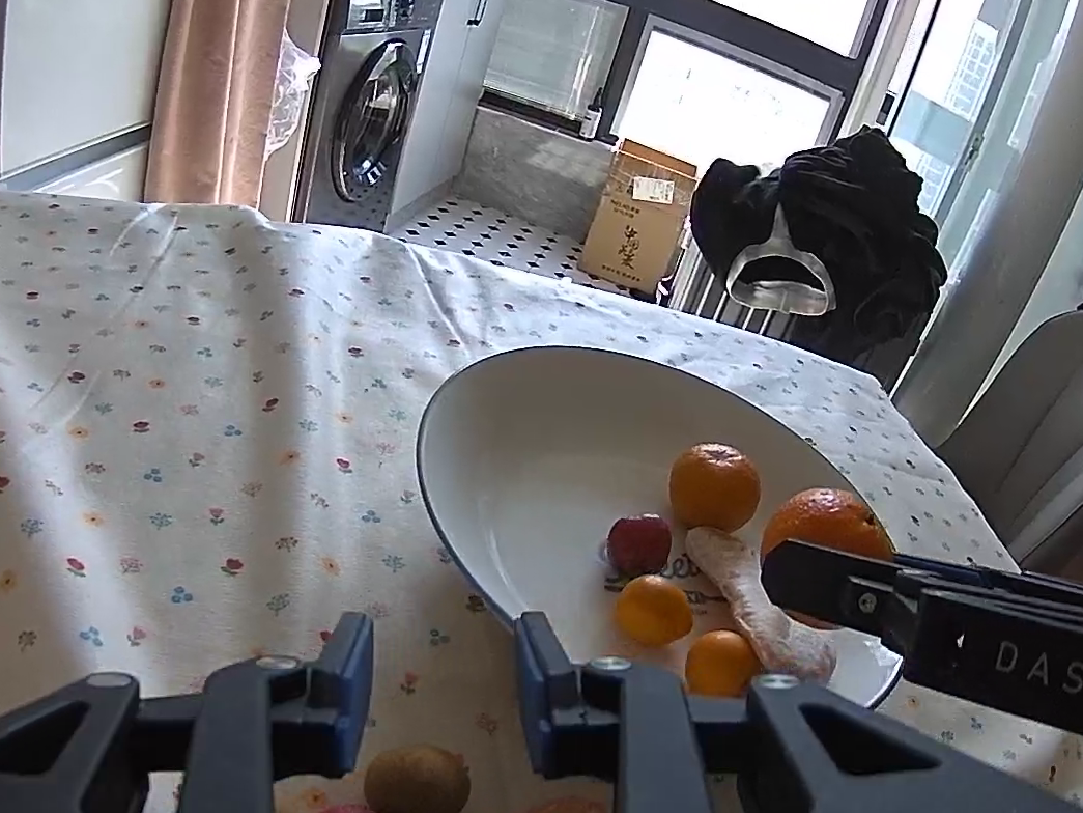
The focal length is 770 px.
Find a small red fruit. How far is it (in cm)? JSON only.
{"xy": [639, 541], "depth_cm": 28.5}
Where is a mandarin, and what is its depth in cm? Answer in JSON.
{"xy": [712, 484], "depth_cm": 30.5}
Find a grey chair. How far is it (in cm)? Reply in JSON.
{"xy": [1078, 410], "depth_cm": 88.5}
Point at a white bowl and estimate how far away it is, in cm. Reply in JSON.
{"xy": [518, 430], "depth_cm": 32.2}
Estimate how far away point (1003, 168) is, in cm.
107.8
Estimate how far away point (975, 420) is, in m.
1.095
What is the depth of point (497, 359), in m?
0.325
